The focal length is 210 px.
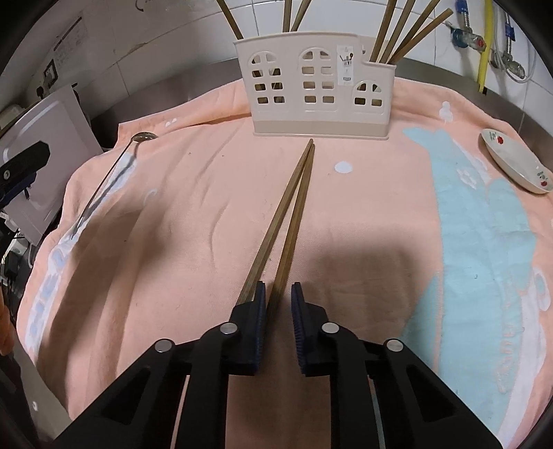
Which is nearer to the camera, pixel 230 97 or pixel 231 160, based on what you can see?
pixel 231 160

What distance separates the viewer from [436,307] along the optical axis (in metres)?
0.108

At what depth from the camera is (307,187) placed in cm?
19.4

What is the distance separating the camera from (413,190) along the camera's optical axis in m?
0.176

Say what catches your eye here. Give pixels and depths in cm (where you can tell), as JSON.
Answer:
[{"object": "peach towel", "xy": [194, 193], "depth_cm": 21.0}, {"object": "cream slotted holder", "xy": [311, 90], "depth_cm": 20.8}, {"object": "small white dish", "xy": [515, 162]}]

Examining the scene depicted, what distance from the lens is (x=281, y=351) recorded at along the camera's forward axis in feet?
0.362

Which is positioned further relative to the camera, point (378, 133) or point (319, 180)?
point (378, 133)

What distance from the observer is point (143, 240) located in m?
0.179

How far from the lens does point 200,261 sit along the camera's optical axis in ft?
0.514

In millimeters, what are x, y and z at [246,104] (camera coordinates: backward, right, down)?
(-307, -49, -220)

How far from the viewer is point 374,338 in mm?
106

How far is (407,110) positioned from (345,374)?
417mm

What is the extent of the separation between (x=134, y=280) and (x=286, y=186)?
6.43 inches

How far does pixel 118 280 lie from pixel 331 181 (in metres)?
0.223

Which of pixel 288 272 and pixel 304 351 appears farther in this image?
pixel 288 272

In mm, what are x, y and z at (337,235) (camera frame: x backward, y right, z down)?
(-156, 46, 0)

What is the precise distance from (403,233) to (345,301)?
0.076 m

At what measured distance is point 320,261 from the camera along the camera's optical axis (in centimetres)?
14.4
